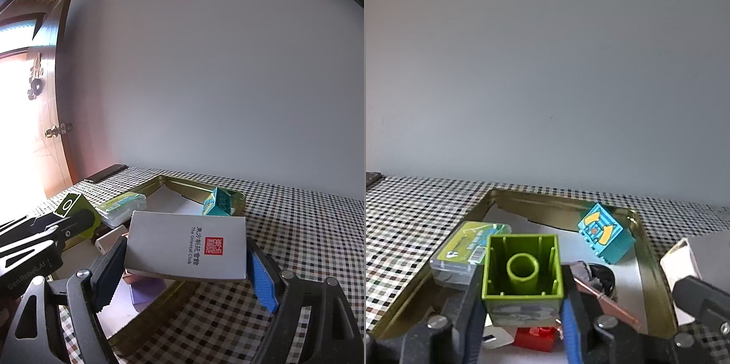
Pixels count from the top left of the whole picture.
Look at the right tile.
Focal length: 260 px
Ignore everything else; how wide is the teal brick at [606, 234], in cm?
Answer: 4.3cm
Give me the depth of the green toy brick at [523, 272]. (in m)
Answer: 0.109m
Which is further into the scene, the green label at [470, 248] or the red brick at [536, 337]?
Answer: The green label
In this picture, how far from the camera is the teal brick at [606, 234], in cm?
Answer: 27.0cm
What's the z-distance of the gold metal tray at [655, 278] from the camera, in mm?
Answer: 215mm
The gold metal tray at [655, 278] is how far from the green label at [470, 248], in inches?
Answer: 6.7in
